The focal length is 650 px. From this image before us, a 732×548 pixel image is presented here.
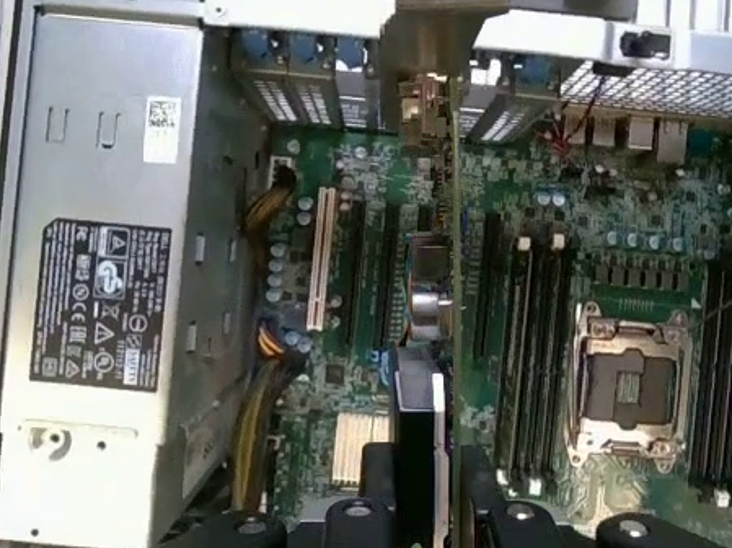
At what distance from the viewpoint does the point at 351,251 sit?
394mm

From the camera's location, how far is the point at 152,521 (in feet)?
0.848

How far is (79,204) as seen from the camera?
252mm

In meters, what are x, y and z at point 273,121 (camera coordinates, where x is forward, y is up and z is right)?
(0.390, 0.092, -0.056)

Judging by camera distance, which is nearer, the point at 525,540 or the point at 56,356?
the point at 525,540

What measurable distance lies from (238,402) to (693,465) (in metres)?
0.284

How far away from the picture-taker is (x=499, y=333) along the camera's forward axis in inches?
15.59

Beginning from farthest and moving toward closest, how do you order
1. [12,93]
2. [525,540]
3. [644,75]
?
[644,75] > [12,93] > [525,540]

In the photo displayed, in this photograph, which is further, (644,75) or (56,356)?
(644,75)

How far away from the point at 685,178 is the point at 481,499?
0.336 m

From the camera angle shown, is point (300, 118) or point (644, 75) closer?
point (644, 75)

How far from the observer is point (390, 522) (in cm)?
11.3

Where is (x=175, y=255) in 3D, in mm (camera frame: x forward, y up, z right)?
(253, 7, -74)

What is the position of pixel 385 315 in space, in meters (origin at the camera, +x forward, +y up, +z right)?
(0.395, -0.025, 0.012)

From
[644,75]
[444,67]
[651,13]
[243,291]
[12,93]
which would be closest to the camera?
[444,67]

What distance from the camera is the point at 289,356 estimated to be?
33.1 cm

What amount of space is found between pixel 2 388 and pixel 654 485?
362mm

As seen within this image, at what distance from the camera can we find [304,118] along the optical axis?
373mm

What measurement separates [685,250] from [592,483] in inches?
6.13

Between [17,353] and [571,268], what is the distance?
0.299 m

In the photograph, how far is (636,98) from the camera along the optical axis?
1.102 ft

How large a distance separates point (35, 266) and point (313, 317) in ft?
0.549

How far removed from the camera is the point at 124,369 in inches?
10.00
